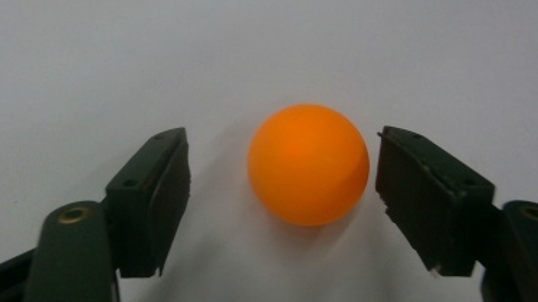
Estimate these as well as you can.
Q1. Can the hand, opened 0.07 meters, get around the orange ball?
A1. Yes

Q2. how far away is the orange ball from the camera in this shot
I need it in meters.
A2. The depth is 0.089 meters.

